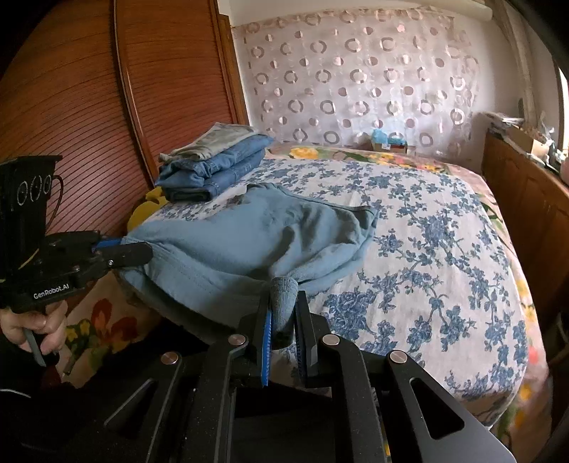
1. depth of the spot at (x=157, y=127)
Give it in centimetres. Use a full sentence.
The depth of the spot at (x=157, y=127) is 79.9 cm.
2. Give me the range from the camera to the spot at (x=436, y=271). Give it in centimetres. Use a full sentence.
The z-distance from the camera to the spot at (x=436, y=271) is 23.1 cm.
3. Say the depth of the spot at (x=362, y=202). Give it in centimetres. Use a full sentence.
Relative to the camera, the spot at (x=362, y=202) sits at a depth of 37.7 cm.
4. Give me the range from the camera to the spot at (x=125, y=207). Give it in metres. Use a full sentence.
Relative to the camera, the spot at (x=125, y=207) sits at a depth of 0.750 m.
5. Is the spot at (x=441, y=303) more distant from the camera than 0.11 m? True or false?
true
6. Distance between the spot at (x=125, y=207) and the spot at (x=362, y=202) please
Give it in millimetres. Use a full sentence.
A straight line from the spot at (x=125, y=207) to the spot at (x=362, y=202) would be 855 mm long.
